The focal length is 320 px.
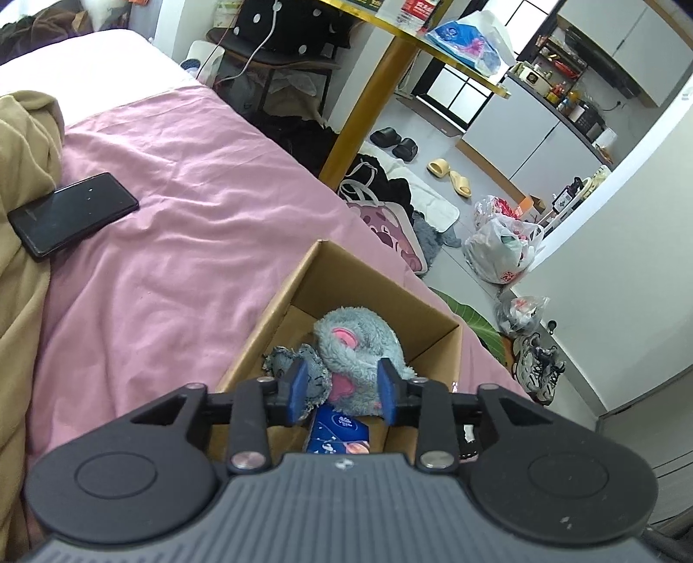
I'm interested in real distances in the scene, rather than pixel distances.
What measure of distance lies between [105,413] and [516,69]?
2764 mm

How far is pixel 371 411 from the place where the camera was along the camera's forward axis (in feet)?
0.807

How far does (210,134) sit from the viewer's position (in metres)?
0.412

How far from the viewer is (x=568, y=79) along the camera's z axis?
1588 mm

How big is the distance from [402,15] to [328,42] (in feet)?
1.981

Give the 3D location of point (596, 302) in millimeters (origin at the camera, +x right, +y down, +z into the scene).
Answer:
(1027, 56, 1008)

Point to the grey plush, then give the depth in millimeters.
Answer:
(359,346), 253 millimeters

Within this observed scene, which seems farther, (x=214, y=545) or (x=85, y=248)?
(x=85, y=248)

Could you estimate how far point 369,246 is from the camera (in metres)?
0.404

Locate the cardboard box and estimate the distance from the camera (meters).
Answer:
(381,284), 0.271 meters

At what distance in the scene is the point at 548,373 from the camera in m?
1.011

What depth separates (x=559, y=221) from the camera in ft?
3.925

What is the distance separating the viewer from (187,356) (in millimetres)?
248

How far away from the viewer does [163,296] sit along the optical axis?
270mm

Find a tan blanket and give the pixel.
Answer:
(21,173)

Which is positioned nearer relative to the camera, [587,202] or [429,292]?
[429,292]

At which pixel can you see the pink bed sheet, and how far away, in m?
[173, 242], 0.305 m

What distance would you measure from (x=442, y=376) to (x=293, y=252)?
0.680ft

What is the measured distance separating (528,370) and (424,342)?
37.74 inches

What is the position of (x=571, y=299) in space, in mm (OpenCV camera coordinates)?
(939, 46, 1082)

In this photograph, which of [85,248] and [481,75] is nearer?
[85,248]
